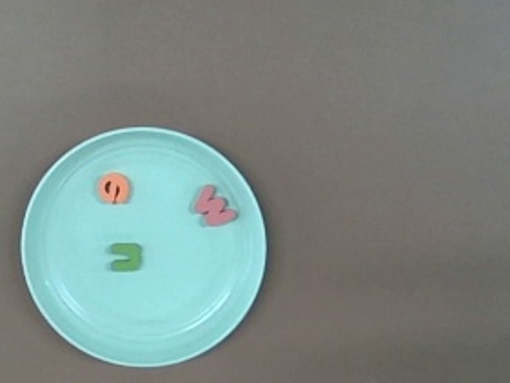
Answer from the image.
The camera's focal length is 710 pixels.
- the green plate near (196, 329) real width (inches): 7.9
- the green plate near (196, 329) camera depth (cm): 60.1
